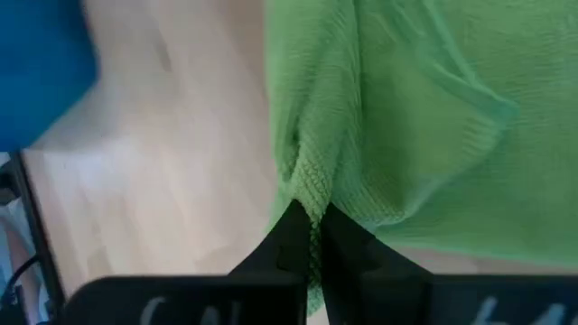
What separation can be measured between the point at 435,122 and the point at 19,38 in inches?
9.13

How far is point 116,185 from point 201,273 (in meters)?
0.10

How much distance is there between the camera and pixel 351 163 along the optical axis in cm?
10.6

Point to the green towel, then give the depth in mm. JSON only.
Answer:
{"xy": [308, 181], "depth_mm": 98}

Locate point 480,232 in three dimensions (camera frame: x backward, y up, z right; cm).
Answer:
(-9.9, -2.4, 6.5)

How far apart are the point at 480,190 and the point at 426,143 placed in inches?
0.89

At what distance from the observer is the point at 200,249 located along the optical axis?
17.4cm

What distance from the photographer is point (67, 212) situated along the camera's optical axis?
260mm

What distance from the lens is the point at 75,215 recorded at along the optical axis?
0.25m

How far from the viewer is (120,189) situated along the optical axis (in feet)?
0.69

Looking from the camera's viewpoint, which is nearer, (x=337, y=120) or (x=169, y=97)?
(x=337, y=120)

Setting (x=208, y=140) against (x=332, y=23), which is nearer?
(x=332, y=23)

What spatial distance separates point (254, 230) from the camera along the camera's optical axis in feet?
0.50

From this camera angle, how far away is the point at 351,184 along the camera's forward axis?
0.345 feet

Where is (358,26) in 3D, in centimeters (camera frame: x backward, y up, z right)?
(-11.1, 5.2, 2.7)

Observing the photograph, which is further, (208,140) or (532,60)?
(208,140)

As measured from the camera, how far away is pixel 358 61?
11.2 cm

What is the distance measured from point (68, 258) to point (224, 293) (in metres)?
0.31
